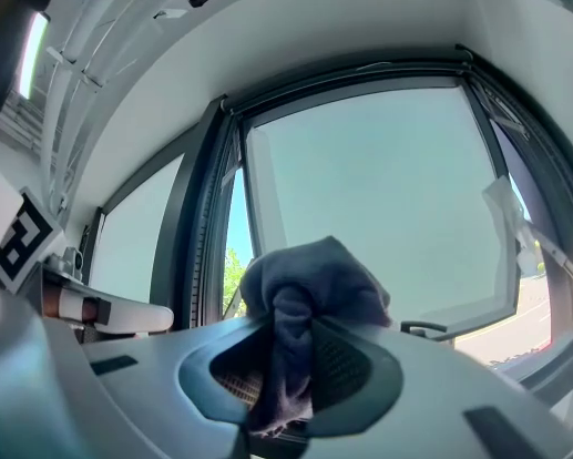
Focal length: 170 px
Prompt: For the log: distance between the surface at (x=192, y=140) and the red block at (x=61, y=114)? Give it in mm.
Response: No red block in view

